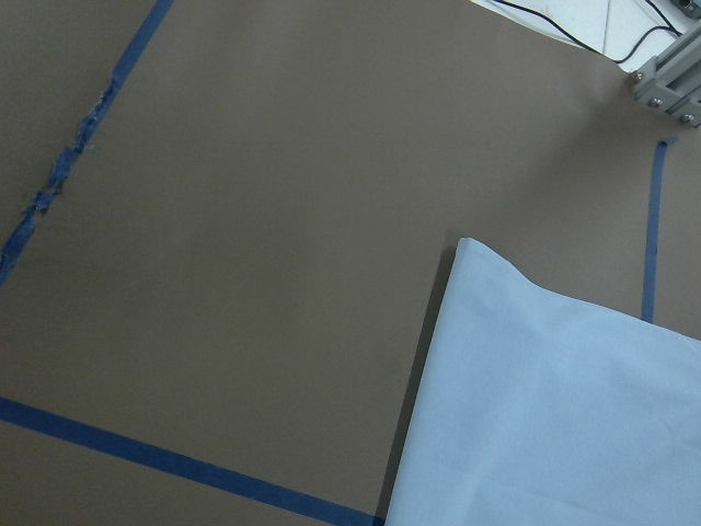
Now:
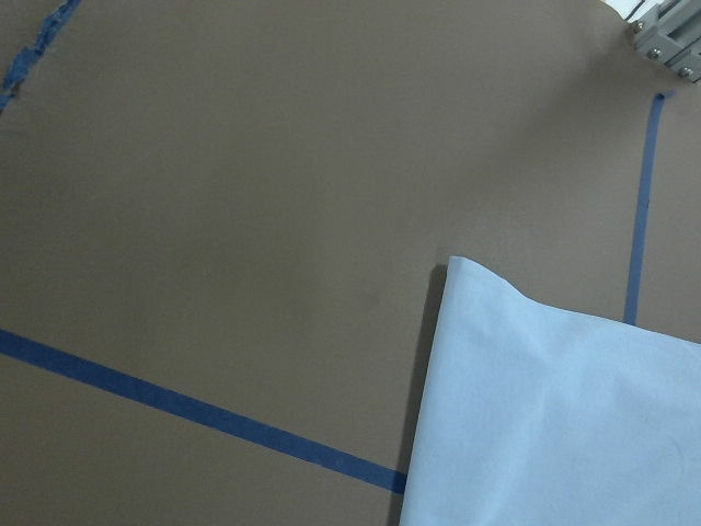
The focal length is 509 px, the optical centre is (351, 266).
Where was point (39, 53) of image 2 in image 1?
[79, 151]
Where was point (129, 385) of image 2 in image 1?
[172, 461]
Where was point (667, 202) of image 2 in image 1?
[675, 248]
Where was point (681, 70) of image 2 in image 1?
[682, 117]
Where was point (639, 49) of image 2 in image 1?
[639, 99]
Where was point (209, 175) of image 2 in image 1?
[237, 255]
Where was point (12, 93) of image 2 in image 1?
[56, 191]
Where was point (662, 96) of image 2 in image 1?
[664, 144]
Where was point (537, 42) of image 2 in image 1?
[539, 100]
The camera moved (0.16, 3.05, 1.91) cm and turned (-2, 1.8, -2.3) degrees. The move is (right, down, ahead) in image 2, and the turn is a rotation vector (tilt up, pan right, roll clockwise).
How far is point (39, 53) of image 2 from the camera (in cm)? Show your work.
In image 1: (79, 151)
Lens distortion: small
With the camera's turn undone = (79, 151) rotated by (2, -1.8, 2.3) degrees = (61, 118)
Parallax in y = 118 − 53 = 65 px
Pixels from centre = 118 − 266 = -148 px
Depth = (focal length × move down − pixels from centre × move ahead) ÷ parallax = (509 × 3.05 − (-148) × 1.91) ÷ 65 = (1552.45 − (-282.68)) ÷ 65 = 1835.13 ÷ 65 = 28.2 cm
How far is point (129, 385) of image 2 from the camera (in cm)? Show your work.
In image 1: (172, 461)
Lens distortion: small
With the camera's turn undone = (172, 461) rotated by (2, -1.8, 2.3) degrees = (149, 435)
Parallax in y = 435 − 385 = 50 px
Pixels from centre = 435 − 266 = 169 px
Depth = (focal length × move down − pixels from centre × move ahead) ÷ parallax = (509 × 3.05 − 169 × 1.91) ÷ 50 = (1552.45 − 322.79) ÷ 50 = 1229.66 ÷ 50 = 24.6 cm
